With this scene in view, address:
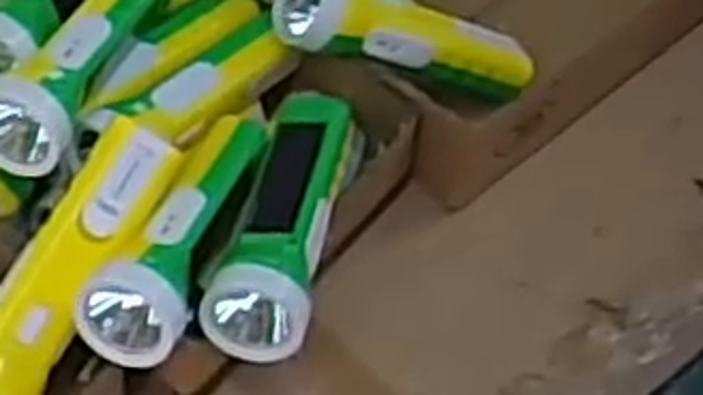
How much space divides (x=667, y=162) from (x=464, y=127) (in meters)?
0.183

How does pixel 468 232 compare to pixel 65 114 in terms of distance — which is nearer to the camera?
pixel 65 114

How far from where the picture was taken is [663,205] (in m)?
0.965

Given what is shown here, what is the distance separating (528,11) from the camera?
1.012 metres

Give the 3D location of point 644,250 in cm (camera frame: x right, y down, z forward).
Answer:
(18.7, 3.3, 94.4)

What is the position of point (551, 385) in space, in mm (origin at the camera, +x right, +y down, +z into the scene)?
(117, 110, 864)

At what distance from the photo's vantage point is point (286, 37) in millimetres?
858

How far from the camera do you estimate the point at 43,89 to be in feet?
2.449

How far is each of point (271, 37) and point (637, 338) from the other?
0.285m

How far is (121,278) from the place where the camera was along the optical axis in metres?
0.711

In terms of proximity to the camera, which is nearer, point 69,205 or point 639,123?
point 69,205

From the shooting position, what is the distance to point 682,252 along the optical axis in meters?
0.944

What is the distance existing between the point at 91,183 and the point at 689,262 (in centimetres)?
40.5

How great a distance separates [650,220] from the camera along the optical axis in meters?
0.959

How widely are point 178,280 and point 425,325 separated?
0.204 metres

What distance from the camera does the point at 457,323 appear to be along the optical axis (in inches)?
35.28

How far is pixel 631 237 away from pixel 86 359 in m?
0.384

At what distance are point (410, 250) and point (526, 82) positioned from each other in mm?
129

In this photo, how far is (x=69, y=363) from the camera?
740 mm

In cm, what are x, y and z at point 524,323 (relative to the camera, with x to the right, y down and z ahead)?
(10.5, 7.7, 89.9)

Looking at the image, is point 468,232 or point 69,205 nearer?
point 69,205
